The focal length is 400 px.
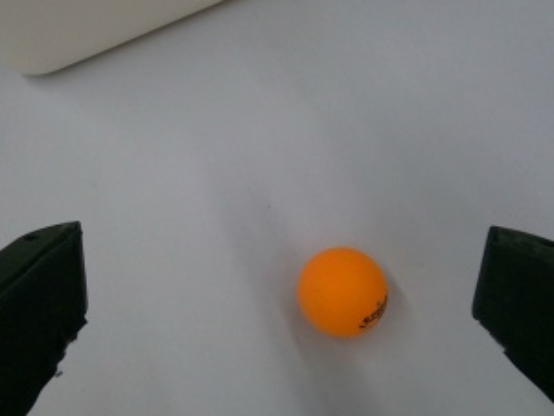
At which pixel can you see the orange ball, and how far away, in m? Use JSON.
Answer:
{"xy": [343, 291], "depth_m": 0.171}

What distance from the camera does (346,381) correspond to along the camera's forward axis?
0.190 meters

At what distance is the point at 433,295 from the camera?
20.5 cm

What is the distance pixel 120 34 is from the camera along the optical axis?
250 mm

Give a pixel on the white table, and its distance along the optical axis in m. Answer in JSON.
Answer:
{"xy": [236, 150], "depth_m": 0.238}

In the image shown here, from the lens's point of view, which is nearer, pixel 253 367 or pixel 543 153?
pixel 253 367

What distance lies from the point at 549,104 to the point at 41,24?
0.984ft

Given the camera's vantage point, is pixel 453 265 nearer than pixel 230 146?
Yes

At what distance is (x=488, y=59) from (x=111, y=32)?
0.238m

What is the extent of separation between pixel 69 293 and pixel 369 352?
155 mm

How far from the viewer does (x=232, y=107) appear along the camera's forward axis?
24.9cm

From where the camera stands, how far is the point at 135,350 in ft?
0.641

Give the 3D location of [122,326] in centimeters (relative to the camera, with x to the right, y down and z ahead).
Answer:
(-8.0, 6.1, 20.0)

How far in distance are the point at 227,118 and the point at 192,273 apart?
9.8 centimetres

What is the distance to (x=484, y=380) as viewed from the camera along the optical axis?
0.623ft

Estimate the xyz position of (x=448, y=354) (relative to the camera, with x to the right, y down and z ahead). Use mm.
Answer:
(79, 68, 194)

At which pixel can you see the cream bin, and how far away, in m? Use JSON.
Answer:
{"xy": [78, 19], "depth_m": 0.227}

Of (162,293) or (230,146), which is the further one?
(230,146)

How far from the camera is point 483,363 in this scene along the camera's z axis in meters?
0.193

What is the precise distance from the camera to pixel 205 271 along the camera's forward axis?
0.210 meters
